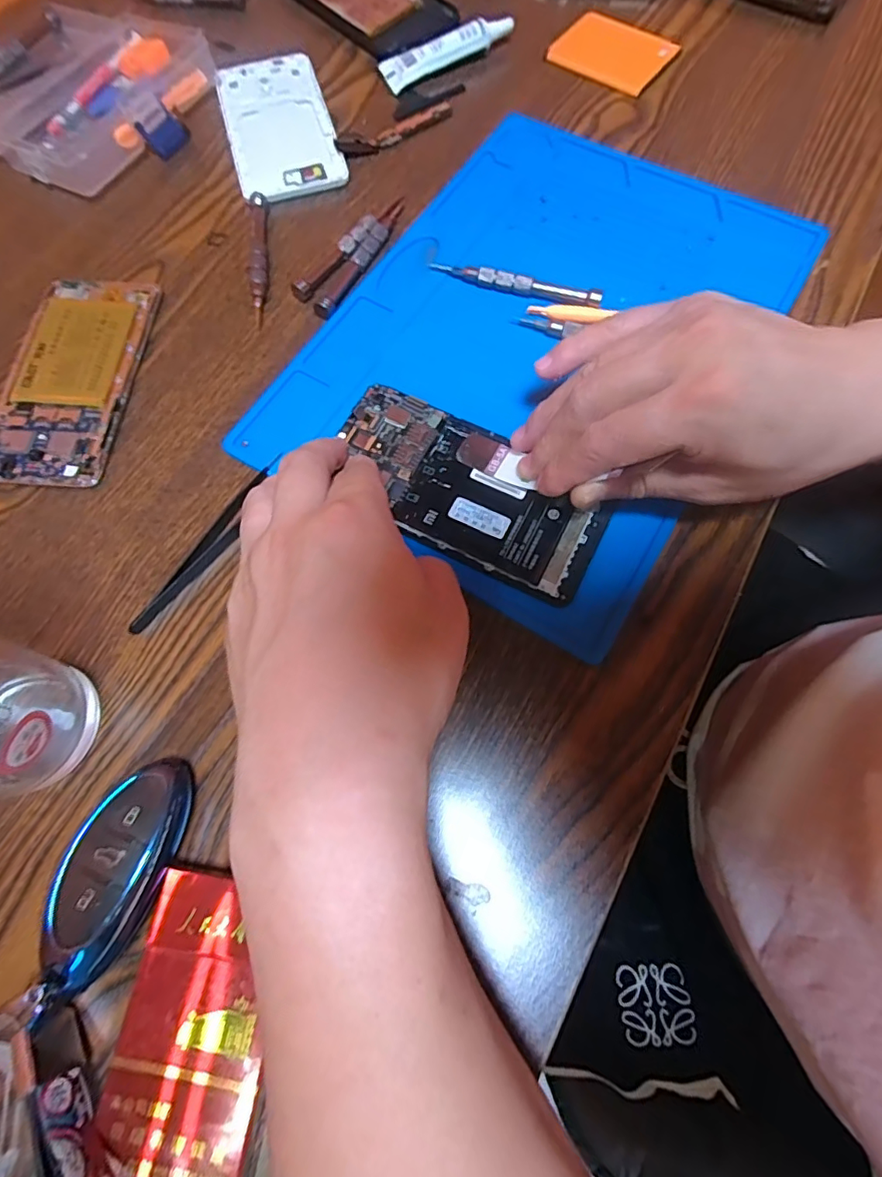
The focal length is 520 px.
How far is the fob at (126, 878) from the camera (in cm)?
20.8
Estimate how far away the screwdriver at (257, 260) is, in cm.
32.6
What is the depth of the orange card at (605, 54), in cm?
38.5
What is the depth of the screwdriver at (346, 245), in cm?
32.9
